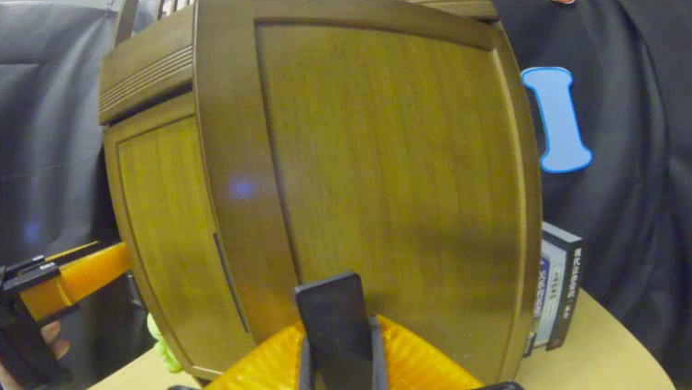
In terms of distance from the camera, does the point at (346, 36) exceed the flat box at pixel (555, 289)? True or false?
False.
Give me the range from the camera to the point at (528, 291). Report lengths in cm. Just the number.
27.1
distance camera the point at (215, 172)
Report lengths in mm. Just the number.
135
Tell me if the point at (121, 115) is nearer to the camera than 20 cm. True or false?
False.
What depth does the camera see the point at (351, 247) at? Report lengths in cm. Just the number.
16.7
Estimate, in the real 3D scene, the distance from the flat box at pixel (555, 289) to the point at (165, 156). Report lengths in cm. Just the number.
68.9
